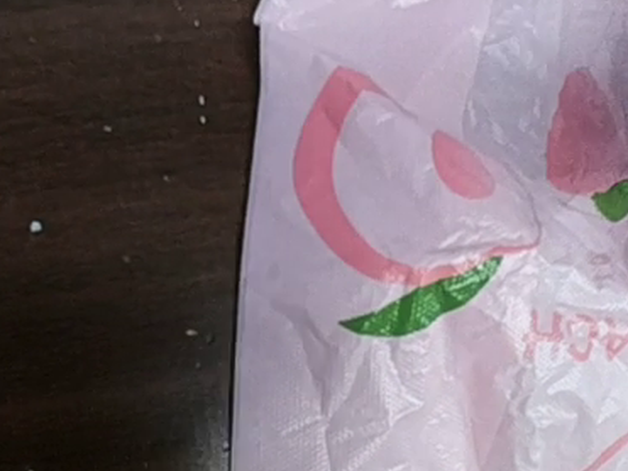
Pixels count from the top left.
1. Kindly provide the distance between the surface at column 451, row 9 and the surface at column 559, row 78. Measure in centimeters. Format: JSON
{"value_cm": 5.8}
2. What's the camera depth reading for the surface at column 451, row 9? Measure in centimeters. Format: JSON
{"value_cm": 19.8}
3. How do the surface at column 559, row 78 and the surface at column 354, row 158 compare, which is closer to the camera? Format: JSON
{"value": "surface at column 354, row 158"}
4. What's the depth to the surface at column 154, row 268? Measure in centimeters. Format: JSON
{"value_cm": 14.3}
5. Measure the surface at column 154, row 268 to the surface at column 102, row 178, straight line. Measure in centimeters. Format: JSON
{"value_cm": 2.7}
6. Is the surface at column 192, row 307 out past 20 centimetres from the camera? Format: JSON
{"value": false}
